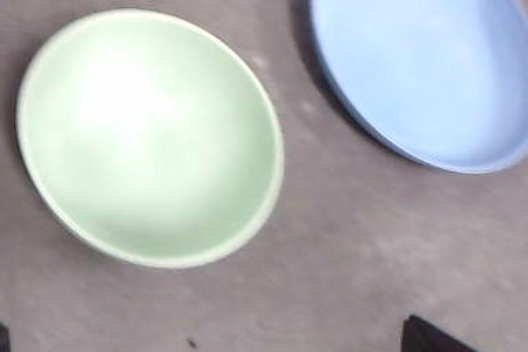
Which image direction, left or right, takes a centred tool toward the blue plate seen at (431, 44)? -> right
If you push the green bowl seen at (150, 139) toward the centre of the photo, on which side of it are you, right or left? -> left
